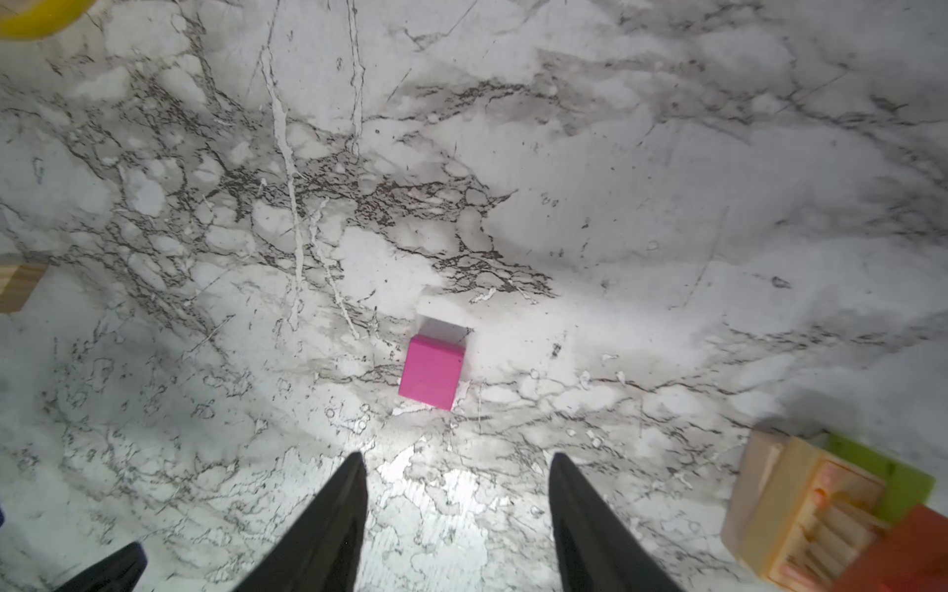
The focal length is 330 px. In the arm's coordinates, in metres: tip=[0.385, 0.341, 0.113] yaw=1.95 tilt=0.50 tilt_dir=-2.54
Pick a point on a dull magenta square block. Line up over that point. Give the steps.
Dull magenta square block: pixel (436, 358)
Where the gripper would land: (477, 383)
Gap right in the picture ~ -0.021 m
Gap up in the picture ~ 0.016 m
Picture right, in the arm's axes = (cos(yaw), sin(yaw)) = (cos(1.95), sin(1.95)) = (-0.370, 0.929)
Picture up, in the arm's axes = (-sin(yaw), cos(yaw)) = (-0.929, -0.370)
Move = gap right * picture right + gap up * picture up = -0.021 * (-0.370, 0.929) + 0.016 * (-0.929, -0.370) = (-0.007, -0.025) m
Goal = tip + move = (0.385, 0.341) + (-0.007, -0.025) = (0.378, 0.316) m
Distance to move = sqrt((-0.007)**2 + (-0.025)**2) = 0.026 m
Lined up already (within 0.02 m)? 0.026 >= 0.02, so no
